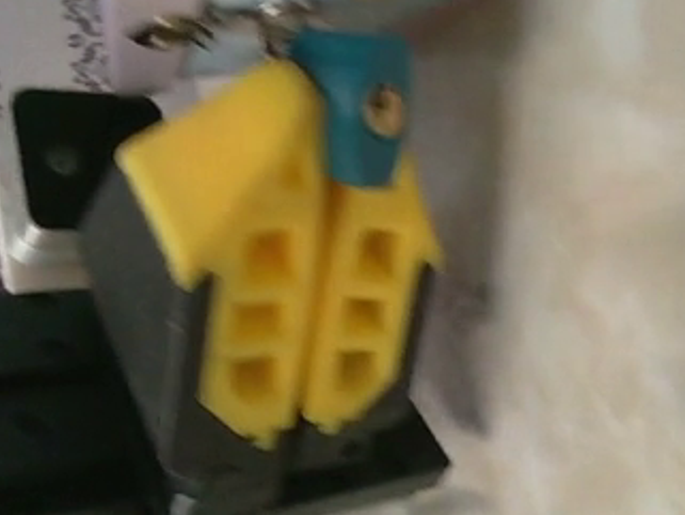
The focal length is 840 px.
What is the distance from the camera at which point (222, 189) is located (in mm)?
136

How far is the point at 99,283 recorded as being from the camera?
0.165 metres

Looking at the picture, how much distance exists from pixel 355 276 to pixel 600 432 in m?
0.053

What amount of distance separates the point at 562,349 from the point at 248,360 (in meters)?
0.060

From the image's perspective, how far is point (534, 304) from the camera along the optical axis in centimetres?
16.9

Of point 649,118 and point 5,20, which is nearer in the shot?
point 649,118

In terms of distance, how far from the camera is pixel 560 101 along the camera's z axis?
0.149 m

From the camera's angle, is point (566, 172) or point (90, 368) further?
point (90, 368)

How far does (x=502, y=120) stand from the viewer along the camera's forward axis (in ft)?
0.565

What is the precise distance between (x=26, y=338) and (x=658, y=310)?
126 mm

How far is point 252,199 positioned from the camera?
136 mm

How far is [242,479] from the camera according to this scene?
155mm

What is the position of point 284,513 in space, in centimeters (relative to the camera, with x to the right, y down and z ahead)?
(-1.2, 5.2, 17.0)

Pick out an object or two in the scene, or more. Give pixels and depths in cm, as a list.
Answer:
- padlock [351,131]: 13.8 cm

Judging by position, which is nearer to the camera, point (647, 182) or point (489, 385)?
point (647, 182)

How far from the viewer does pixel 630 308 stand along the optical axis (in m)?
0.135

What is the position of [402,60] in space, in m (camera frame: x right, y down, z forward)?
(0.010, -0.033, 0.142)

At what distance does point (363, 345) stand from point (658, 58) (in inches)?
2.88
